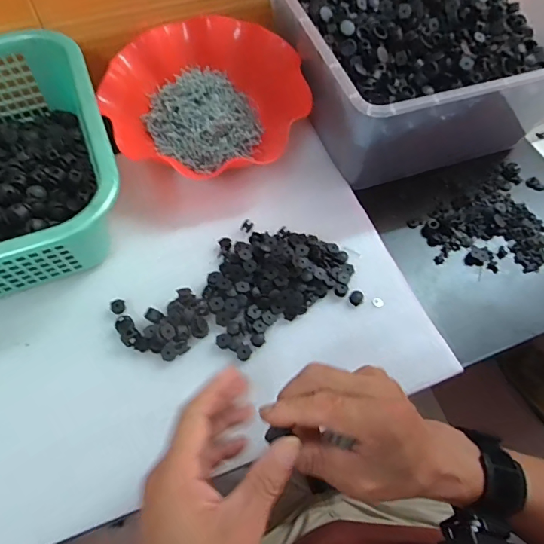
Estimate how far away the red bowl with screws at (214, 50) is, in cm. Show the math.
Edge pixels: (96, 97), (312, 97)
Physical span ≈ 25.4 cm
Span in pixels = 312 − 96 = 216 px
Focal length ≈ 440 px
Distance = focal length × physical span / span in pixels = 440 × 25.4 / 216 = 51.7 cm
